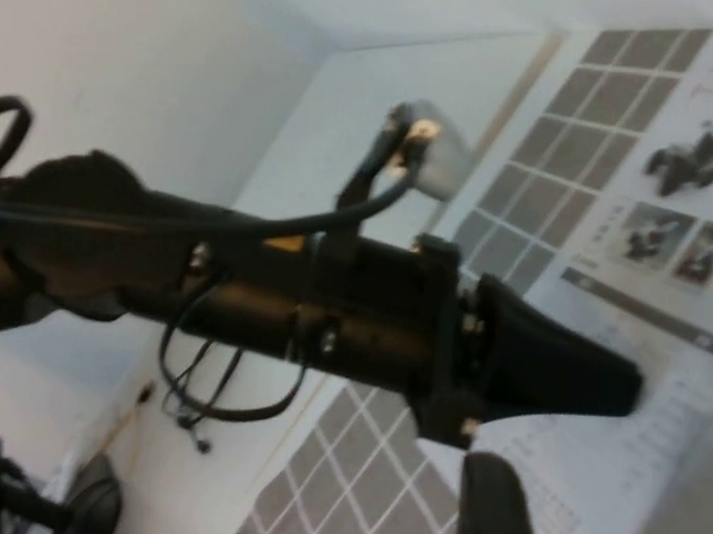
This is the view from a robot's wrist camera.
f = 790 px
> distance camera the surface at (632, 109)
A: 153.4 cm B: 273.7 cm C: 86.0 cm D: 48.2 cm
D
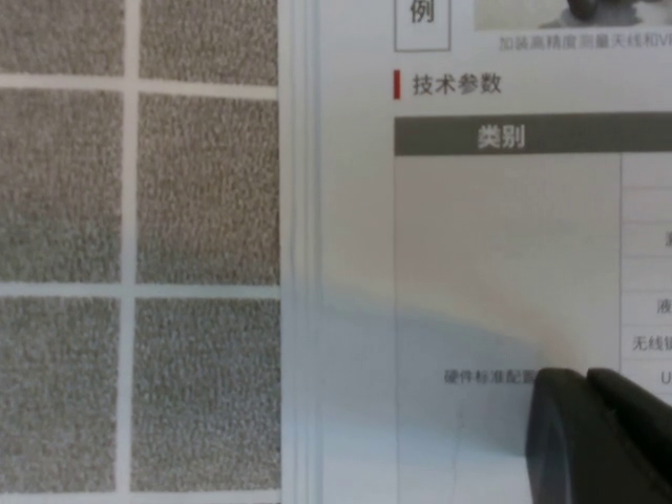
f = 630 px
> distance camera the surface at (139, 247)
A: 20.1 cm B: 31.1 cm C: 13.0 cm
C
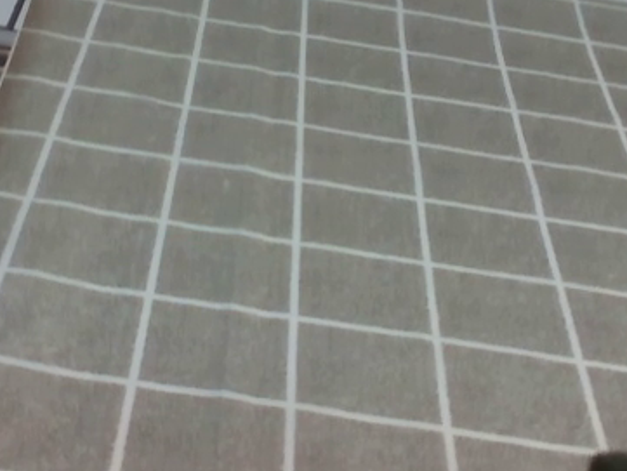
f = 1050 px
> distance camera the surface at (452, 164)
A: 4.4 cm B: 9.6 cm C: 20.9 cm D: 45.4 cm
D
